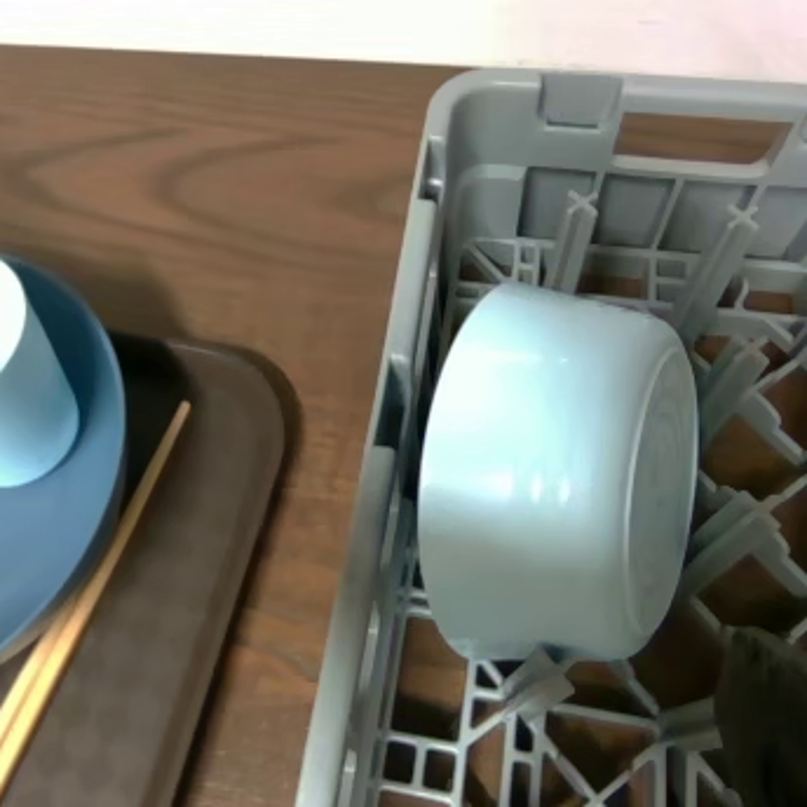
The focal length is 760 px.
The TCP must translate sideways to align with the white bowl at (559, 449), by 5.4 centimeters to the right.
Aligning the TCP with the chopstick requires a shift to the left.
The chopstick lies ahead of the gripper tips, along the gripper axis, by 13.2 centimeters.
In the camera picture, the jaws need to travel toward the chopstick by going down.
